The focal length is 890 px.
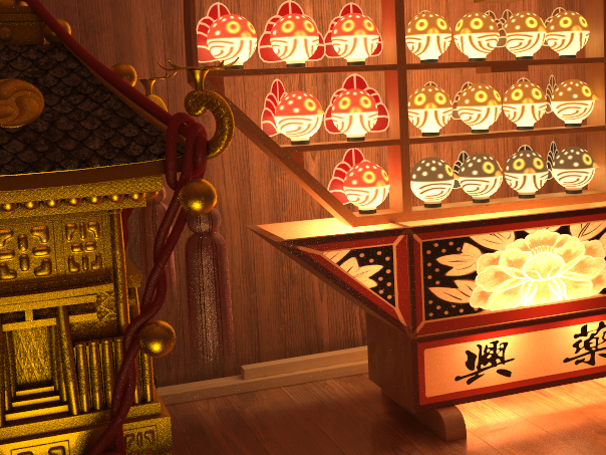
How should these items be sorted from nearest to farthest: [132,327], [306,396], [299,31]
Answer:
[132,327] < [299,31] < [306,396]

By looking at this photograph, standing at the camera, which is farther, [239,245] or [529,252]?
[239,245]

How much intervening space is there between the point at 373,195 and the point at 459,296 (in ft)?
1.27

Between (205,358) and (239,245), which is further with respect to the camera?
(239,245)

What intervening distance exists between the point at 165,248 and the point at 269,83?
6.20 ft

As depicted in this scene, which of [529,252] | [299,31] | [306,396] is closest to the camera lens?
[299,31]

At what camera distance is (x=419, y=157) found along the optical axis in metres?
3.32

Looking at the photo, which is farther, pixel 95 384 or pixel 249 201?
pixel 249 201

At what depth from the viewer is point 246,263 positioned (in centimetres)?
317

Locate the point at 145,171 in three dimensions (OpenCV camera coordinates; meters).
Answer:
(-0.22, -0.08, 1.28)

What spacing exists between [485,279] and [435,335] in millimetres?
223

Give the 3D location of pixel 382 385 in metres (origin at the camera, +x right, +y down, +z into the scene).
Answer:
(0.25, 0.50, 2.81)

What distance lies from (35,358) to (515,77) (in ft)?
8.15

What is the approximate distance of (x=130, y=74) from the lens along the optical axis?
1.35 metres

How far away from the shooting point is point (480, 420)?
2703 millimetres

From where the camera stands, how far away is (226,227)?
3128 millimetres

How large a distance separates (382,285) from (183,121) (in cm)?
132

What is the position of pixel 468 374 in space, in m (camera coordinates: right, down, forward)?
(0.49, 0.43, 2.63)

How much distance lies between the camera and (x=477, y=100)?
267cm

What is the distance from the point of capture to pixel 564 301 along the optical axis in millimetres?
2705

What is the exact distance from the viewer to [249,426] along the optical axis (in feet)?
9.13

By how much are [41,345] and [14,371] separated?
0.05 m

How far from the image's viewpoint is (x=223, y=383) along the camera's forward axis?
3.09 m
